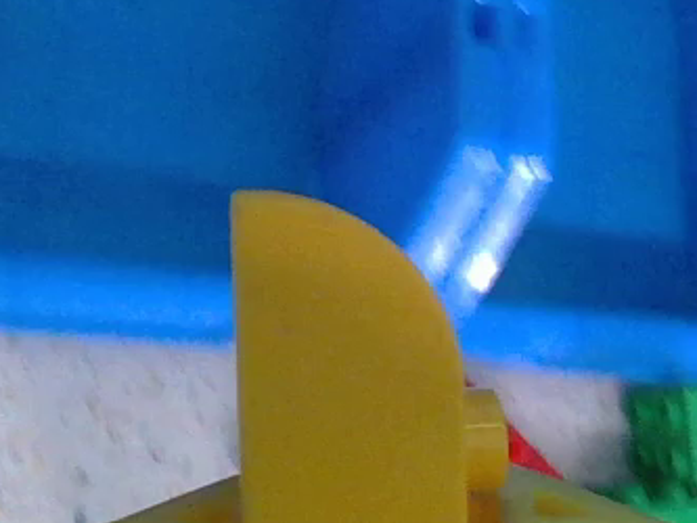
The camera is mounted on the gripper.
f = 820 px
more remote of the spot at pixel [564, 496] and the spot at pixel [645, 15] ... spot at pixel [645, 15]
deeper of the spot at pixel [643, 5] and the translucent blue tray at [111, 32] ... spot at pixel [643, 5]
closer to viewer the spot at pixel [415, 3] vs the spot at pixel [82, 67] ... spot at pixel [415, 3]
distance camera to the spot at pixel [394, 91] (cm) ... 21.0
